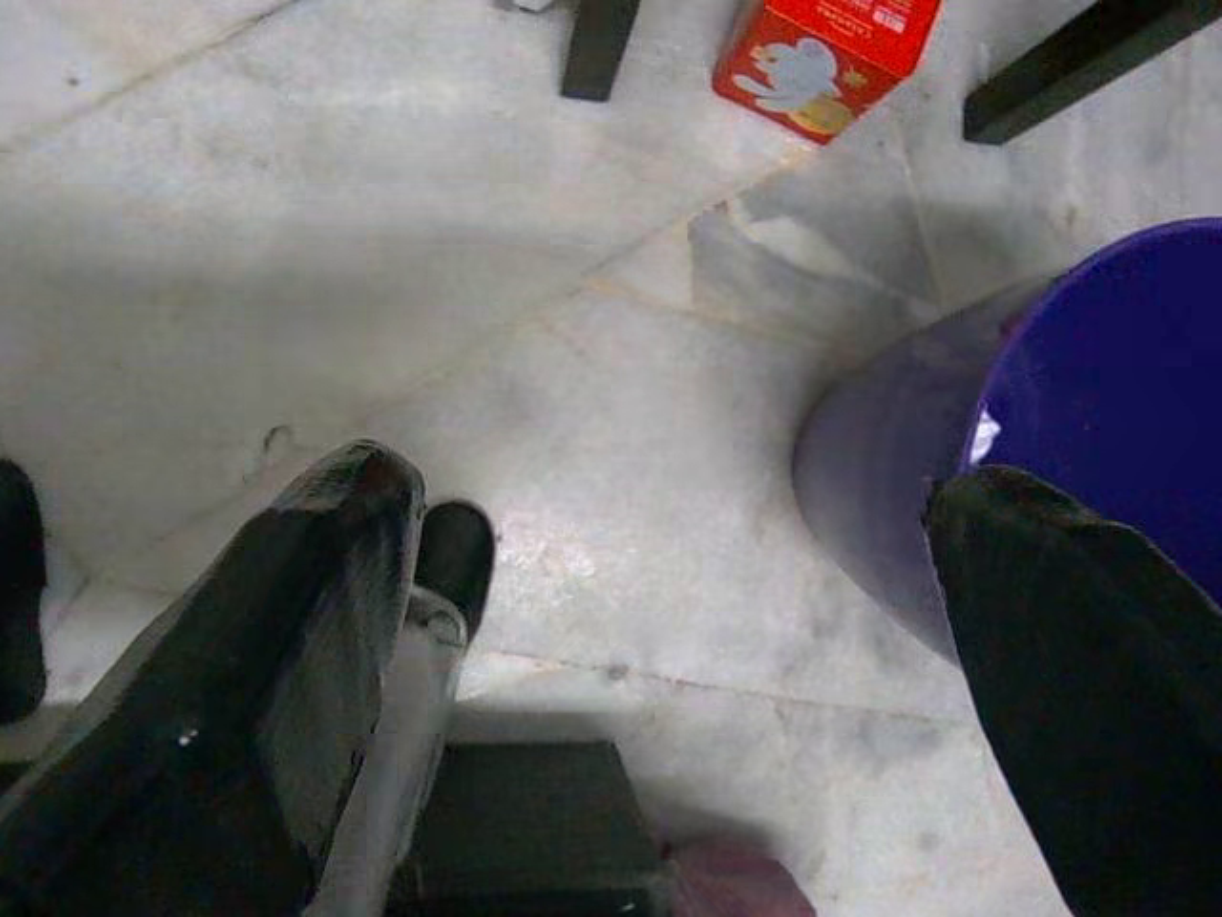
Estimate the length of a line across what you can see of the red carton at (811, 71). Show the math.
Real size ~ 14.0 cm
Opposite edges: (716, 71), (911, 71)
Size in pixels = 911 - 716 = 195 px
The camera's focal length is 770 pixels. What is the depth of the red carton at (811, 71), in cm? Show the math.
Depth = focal length * real size / size in pixels = 770 * 14.0 / 195 = 55.3 cm
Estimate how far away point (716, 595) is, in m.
0.65
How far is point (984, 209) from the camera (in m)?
0.68
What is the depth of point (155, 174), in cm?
56.2
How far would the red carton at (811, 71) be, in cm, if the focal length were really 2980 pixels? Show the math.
Depth = focal length * real size / size in pixels = 2980 * 14.0 / 195 = 213.9 cm
